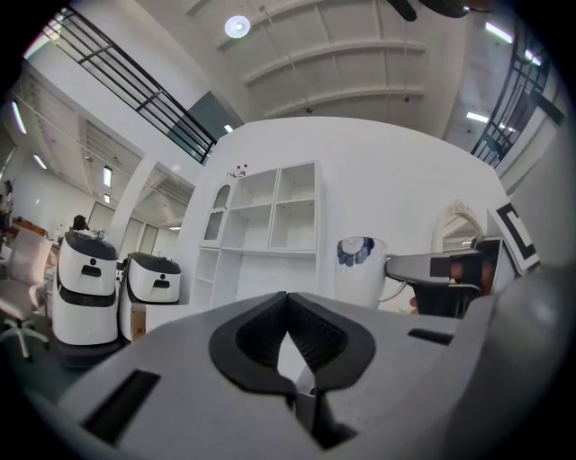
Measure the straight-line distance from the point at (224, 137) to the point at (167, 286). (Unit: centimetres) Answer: 298 centimetres
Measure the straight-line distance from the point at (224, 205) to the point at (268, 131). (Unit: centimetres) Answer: 148 centimetres
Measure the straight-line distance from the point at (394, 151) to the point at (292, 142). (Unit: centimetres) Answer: 112 centimetres
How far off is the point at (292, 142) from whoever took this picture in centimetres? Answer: 149 centimetres
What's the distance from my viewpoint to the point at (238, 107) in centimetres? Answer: 306 centimetres
